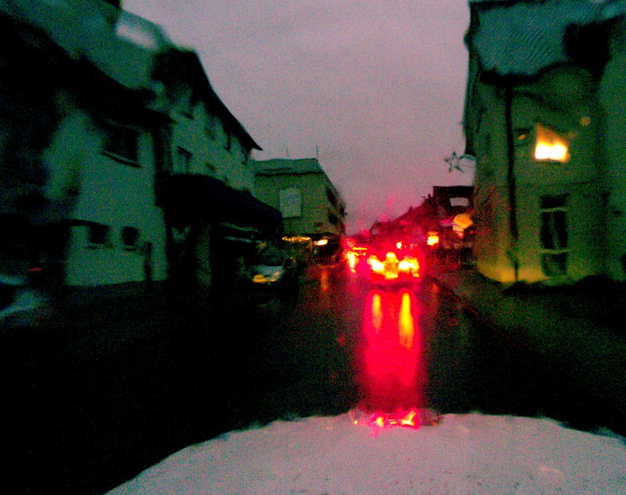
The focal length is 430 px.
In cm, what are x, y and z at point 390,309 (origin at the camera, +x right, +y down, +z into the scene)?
(325, 250, 1735)

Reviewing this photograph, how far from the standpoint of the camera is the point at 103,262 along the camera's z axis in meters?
15.8

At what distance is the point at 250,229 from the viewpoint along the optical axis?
89.4ft

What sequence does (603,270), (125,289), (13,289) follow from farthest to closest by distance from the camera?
(125,289), (603,270), (13,289)

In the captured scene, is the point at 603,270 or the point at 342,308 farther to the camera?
the point at 603,270

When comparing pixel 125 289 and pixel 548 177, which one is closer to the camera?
pixel 548 177

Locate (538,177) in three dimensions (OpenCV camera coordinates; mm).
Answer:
(7213, -2224, 12695)

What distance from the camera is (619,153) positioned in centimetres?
1137

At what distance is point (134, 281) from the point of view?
17.3 meters

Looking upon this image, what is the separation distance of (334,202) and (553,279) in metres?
59.0

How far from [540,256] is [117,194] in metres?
14.4

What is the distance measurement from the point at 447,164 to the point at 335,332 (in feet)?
56.9

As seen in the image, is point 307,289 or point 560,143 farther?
point 307,289

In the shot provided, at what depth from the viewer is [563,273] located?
12686 mm

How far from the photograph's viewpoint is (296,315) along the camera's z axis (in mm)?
10537

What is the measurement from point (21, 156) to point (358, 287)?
36.6ft

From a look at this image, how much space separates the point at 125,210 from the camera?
1702cm

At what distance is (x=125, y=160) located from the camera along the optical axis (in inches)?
680

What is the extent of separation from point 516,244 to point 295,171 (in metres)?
44.5

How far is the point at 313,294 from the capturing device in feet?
183

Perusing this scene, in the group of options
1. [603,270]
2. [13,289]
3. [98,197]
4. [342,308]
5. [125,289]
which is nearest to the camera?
[13,289]

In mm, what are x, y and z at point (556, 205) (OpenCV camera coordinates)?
(7928, -1360, 12821)

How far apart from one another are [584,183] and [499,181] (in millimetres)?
2674
